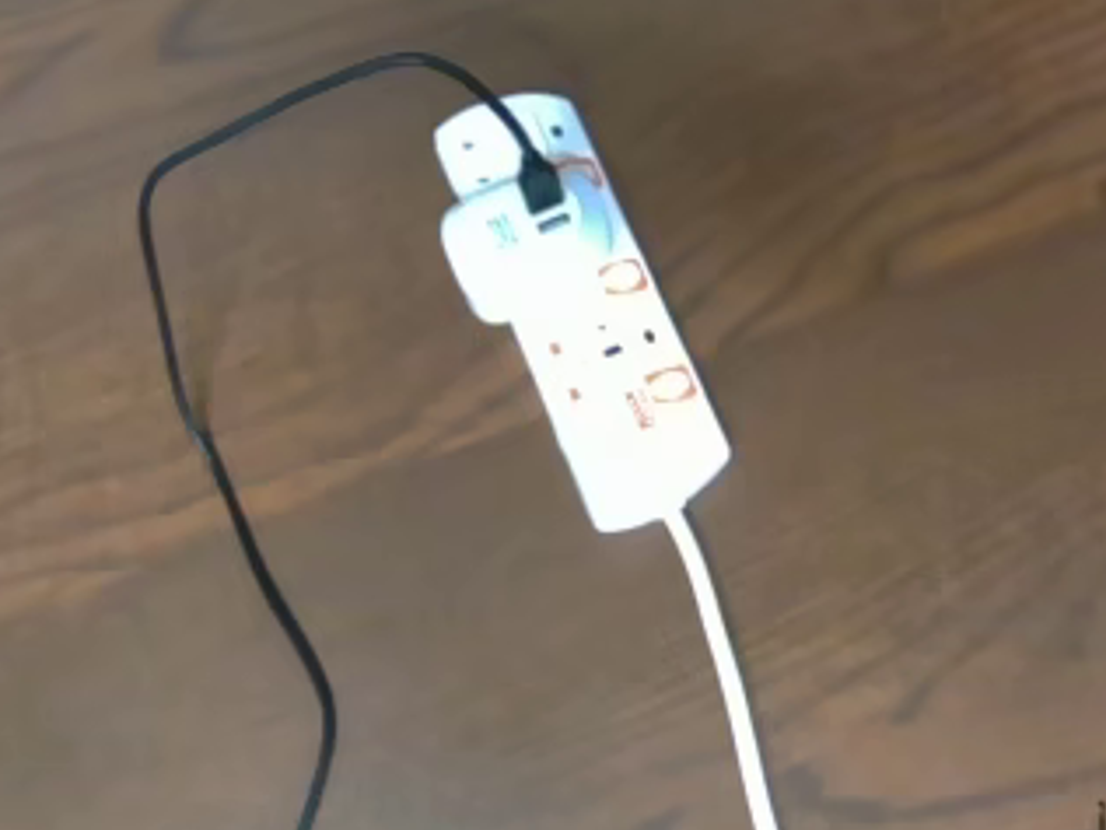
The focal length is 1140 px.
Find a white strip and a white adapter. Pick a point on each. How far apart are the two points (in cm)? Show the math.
White strip: at (677, 523), depth ≈ 49.0 cm
White adapter: at (551, 267), depth ≈ 47.3 cm
Gap in the image plane ≈ 12.0 cm
Depth gap = 49.0 − 47.3 = 1.7 cm
Distance = √(gap in the image plane² + depth gap²) = √(12.0² + 1.7²) = 12.1 cm
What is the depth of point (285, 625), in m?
0.509
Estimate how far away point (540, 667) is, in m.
0.492
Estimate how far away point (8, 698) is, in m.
0.519
